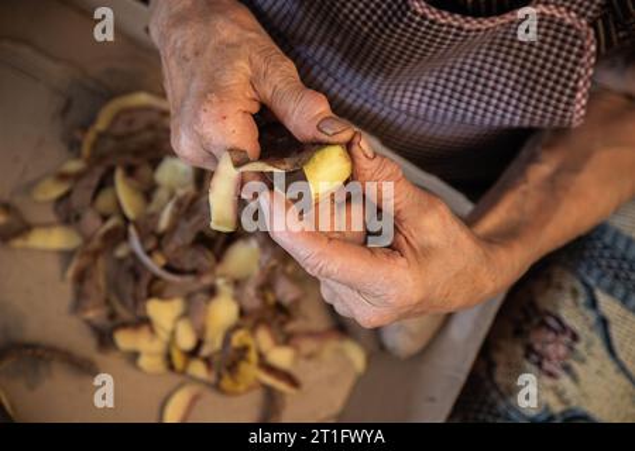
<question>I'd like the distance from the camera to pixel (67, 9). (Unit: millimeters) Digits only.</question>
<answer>826</answer>
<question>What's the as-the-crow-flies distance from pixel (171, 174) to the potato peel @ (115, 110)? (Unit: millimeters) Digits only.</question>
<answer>68</answer>
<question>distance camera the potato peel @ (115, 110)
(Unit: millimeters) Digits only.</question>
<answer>801</answer>
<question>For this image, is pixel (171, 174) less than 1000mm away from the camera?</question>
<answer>Yes</answer>
